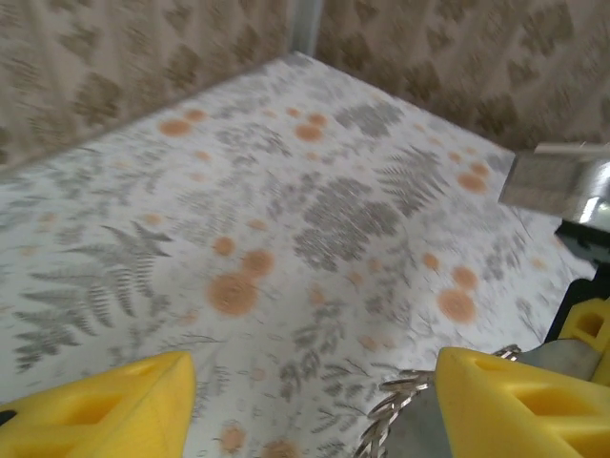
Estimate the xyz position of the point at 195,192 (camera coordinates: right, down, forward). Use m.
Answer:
(-0.126, -0.042, 0.418)

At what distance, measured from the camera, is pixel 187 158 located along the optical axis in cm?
45.3

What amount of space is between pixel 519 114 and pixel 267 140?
420 mm

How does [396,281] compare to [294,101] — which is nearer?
[396,281]

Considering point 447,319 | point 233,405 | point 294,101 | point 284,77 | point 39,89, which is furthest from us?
point 284,77

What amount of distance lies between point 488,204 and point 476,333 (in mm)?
205

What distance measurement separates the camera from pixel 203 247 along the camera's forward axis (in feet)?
1.21

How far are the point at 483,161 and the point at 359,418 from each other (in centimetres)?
43.3

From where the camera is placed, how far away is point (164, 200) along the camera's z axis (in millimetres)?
401

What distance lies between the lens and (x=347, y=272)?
1.236ft

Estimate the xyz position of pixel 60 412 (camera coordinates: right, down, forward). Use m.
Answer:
(-0.045, 0.033, 0.067)

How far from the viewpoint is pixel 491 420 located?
67mm

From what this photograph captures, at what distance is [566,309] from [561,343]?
0.64 inches

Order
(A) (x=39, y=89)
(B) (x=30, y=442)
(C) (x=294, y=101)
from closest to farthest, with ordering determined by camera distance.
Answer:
(B) (x=30, y=442) < (A) (x=39, y=89) < (C) (x=294, y=101)

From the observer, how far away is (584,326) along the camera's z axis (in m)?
0.16

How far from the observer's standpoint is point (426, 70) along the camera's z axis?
0.65 m

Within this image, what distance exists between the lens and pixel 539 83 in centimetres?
56.4

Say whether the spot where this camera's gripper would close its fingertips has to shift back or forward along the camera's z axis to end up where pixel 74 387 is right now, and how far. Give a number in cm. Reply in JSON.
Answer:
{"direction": "back", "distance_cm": 2.1}

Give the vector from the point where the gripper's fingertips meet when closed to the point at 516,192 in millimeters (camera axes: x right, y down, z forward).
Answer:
(79, -49, 50)

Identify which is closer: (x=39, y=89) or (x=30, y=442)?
(x=30, y=442)

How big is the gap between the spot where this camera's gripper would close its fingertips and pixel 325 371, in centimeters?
22.7

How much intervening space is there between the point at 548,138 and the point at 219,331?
23.38 inches

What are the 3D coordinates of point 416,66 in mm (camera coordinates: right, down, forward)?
(192, -291, 658)

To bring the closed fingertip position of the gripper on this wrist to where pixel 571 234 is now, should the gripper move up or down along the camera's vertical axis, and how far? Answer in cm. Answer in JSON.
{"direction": "up", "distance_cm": 3.2}

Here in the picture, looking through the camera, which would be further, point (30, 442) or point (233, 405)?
point (233, 405)

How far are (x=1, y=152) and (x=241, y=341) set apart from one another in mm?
346

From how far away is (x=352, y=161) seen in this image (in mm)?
503
